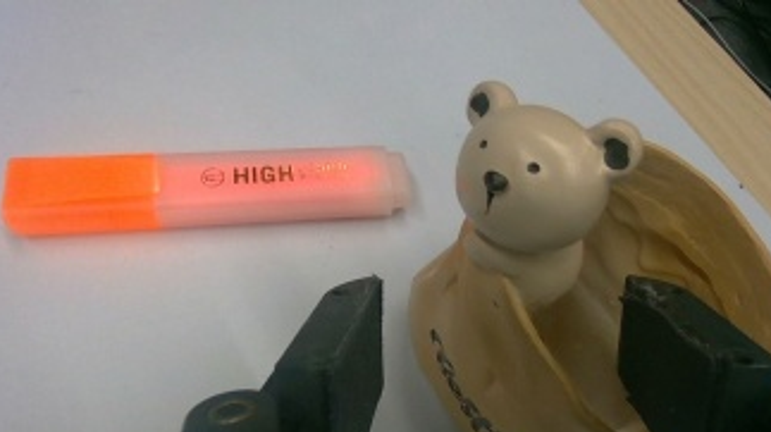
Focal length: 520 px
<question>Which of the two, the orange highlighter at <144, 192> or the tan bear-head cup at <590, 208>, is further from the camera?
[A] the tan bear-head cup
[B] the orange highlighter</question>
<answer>[B]</answer>
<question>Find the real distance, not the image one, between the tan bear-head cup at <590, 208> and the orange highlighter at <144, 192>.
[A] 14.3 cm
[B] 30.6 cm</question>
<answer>[A]</answer>
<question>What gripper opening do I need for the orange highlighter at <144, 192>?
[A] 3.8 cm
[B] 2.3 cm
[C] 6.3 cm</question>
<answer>[B]</answer>
